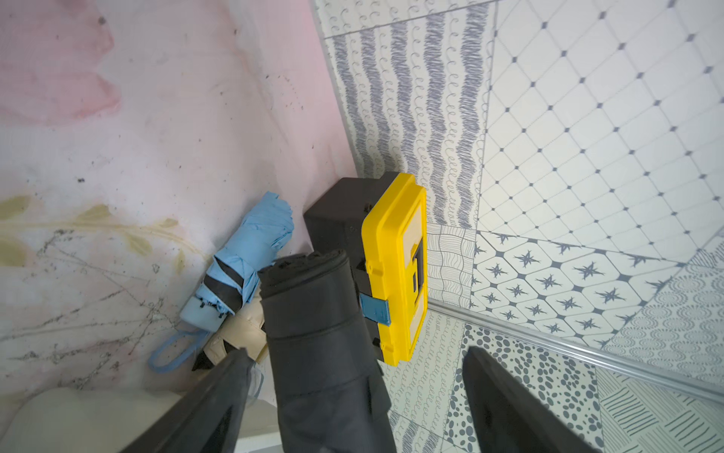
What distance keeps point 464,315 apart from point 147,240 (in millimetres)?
896

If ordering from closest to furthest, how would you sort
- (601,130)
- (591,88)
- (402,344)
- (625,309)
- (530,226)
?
(591,88)
(601,130)
(402,344)
(530,226)
(625,309)

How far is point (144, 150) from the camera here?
243mm

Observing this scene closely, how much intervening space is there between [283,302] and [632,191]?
1.845 feet

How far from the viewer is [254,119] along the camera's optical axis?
341mm

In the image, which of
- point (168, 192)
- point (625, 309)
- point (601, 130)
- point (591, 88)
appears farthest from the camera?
point (625, 309)

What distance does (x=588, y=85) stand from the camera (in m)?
0.346

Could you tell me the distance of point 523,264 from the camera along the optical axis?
0.616 meters

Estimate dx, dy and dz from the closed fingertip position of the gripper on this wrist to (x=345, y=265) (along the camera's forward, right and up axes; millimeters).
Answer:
(49, -7, 26)

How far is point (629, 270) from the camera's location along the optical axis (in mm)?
505

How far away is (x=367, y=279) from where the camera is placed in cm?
42.4

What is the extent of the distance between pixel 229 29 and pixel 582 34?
429 mm

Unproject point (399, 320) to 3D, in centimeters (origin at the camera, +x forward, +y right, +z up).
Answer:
(46.5, 7.8, -17.1)

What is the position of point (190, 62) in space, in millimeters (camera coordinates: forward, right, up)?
(266, -174, 155)

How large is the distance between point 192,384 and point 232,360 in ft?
1.037

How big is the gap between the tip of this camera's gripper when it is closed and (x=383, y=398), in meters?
0.066

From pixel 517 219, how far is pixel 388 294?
0.329m

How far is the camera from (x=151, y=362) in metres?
0.273

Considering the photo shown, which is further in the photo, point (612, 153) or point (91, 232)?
point (612, 153)

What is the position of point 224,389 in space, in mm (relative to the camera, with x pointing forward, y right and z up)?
(79, -41, -49)

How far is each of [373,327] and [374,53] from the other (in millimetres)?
472

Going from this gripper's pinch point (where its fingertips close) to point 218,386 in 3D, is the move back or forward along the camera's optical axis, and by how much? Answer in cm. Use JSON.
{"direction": "back", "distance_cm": 1.9}

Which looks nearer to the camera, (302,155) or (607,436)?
(302,155)

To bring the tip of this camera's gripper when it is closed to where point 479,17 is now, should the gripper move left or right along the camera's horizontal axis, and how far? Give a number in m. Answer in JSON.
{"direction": "right", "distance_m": 0.169}

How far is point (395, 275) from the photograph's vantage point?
40.4cm

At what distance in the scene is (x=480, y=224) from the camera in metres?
0.592

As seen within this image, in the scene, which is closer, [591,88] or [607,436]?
[591,88]
